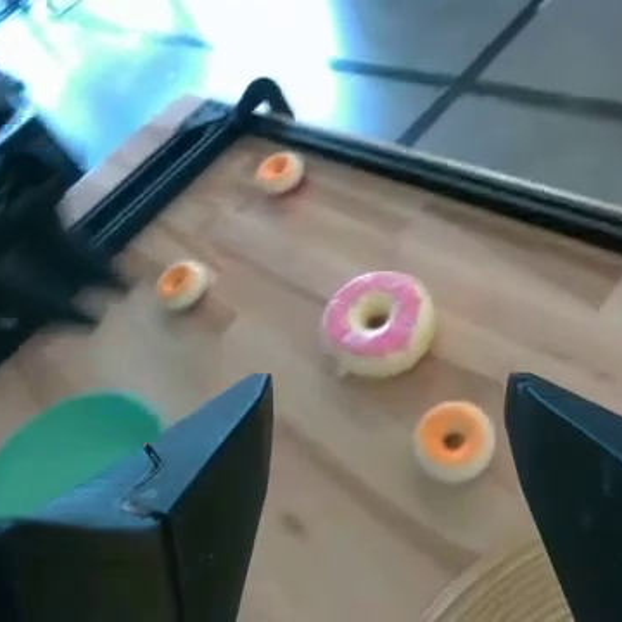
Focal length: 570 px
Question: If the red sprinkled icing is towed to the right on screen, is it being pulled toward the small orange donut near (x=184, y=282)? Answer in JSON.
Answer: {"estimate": "no"}

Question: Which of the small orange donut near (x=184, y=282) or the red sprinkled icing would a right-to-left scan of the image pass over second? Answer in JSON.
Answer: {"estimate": "the small orange donut"}

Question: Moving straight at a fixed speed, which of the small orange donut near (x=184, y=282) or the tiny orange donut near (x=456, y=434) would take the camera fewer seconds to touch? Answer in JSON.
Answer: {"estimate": "the tiny orange donut"}

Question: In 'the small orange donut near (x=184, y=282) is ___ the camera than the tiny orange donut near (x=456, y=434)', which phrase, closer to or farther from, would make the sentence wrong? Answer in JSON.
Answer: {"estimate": "closer to"}

